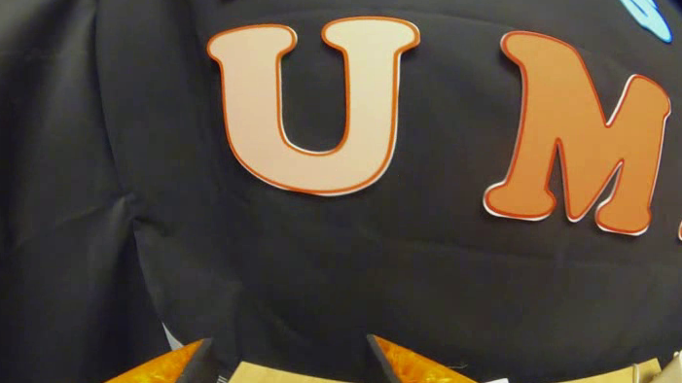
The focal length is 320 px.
**Question:** need distance the spot at (164, 200) to the spot at (50, 178)
Report lengths in centimetres.
**Answer:** 26.0 cm.

**Question:** Answer this for the image: the spot at (417, 226) closer to the camera than the spot at (448, 87)?
**Answer:** No.

**Question:** Compute the depth of the spot at (50, 178) in camera coordinates. Report lengths in centimetres.
**Answer:** 38.4 cm.

**Question:** The spot at (414, 65) and the spot at (164, 200): which one is nearer to the camera?
**Answer:** The spot at (414, 65).

**Question:** How far away from the viewer does the spot at (142, 6) sit (centimetres)?
**Answer:** 43.2 cm.

